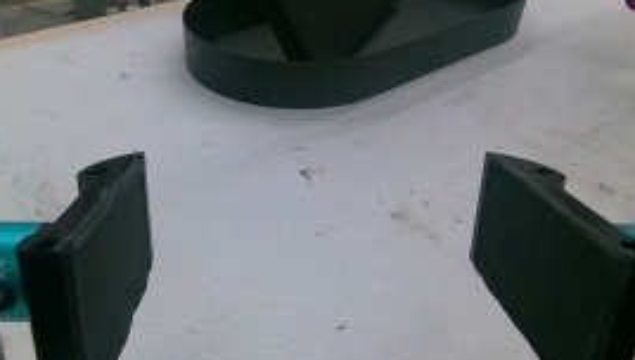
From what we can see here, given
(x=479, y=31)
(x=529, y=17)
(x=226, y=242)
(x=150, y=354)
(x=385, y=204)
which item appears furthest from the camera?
(x=529, y=17)

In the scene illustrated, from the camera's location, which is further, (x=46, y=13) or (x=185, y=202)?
(x=46, y=13)

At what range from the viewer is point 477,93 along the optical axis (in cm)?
33.6

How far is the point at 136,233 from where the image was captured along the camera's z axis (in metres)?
0.093

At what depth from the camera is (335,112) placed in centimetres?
30.6

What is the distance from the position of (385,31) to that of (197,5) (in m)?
0.147

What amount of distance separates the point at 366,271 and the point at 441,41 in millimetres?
197

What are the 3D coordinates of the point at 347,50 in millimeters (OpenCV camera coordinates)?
(19, -89, 359)

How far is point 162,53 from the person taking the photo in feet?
1.185

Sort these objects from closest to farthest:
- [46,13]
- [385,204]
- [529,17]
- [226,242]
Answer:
[226,242] < [385,204] < [529,17] < [46,13]

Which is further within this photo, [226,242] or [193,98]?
[193,98]

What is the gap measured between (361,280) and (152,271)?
8.2cm

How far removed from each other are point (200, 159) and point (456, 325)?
0.475 feet

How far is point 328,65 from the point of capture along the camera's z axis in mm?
292

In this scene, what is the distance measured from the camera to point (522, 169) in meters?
0.101

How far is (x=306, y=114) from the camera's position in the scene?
0.993 feet

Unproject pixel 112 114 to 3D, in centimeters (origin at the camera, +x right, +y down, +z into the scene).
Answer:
(-12.0, -3.8, 29.1)

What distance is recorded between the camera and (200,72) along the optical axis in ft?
1.044

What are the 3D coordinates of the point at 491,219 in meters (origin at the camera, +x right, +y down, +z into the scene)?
(0.036, 0.008, 0.113)

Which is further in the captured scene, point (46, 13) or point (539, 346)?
point (46, 13)

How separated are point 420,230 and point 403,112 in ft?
0.335

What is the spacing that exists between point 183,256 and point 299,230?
0.051 m

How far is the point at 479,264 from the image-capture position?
123 millimetres
